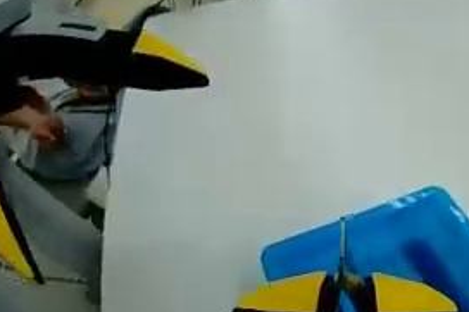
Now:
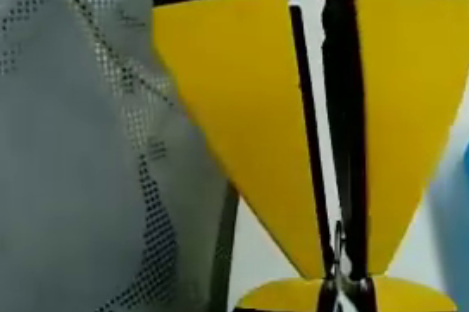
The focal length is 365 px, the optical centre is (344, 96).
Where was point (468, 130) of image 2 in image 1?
hidden
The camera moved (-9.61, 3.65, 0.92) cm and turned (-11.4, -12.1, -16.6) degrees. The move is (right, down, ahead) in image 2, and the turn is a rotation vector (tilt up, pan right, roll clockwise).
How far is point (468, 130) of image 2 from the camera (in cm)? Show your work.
Match in image 1: hidden, so can't triangulate
Estimated depth ≈ 24.3 cm
